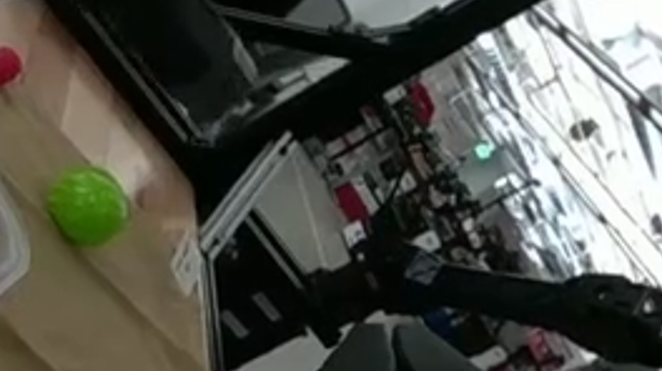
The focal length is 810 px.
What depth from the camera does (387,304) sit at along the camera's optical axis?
958 mm

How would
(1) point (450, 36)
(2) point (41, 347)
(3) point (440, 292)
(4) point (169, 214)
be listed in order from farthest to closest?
1. (3) point (440, 292)
2. (1) point (450, 36)
3. (4) point (169, 214)
4. (2) point (41, 347)

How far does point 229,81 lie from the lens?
0.243 meters

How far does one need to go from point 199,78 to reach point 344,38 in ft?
1.804

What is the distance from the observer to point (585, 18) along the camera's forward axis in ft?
14.688

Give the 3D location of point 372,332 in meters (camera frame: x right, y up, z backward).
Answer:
(0.005, -0.019, -0.102)

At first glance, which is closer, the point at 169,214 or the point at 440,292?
the point at 169,214

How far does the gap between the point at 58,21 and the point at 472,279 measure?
1.613 feet

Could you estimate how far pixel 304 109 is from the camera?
806 mm

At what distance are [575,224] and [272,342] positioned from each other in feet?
13.049

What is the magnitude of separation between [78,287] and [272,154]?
1.157ft

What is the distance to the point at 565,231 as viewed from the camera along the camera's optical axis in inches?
183.55

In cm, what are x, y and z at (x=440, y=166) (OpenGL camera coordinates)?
(64.6, 10.7, -485.8)

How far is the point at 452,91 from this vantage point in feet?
15.656

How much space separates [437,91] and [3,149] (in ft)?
14.533

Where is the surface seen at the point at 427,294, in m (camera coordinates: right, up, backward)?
(0.111, -0.126, -0.935)

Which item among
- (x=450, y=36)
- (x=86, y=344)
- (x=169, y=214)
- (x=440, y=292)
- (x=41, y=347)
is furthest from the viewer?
(x=440, y=292)

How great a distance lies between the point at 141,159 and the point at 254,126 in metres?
0.132

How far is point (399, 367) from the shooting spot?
9.0 centimetres

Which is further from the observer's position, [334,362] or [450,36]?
[450,36]

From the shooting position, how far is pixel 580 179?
4.597 meters

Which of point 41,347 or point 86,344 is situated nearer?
point 41,347

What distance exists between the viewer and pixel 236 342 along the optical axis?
92.6cm
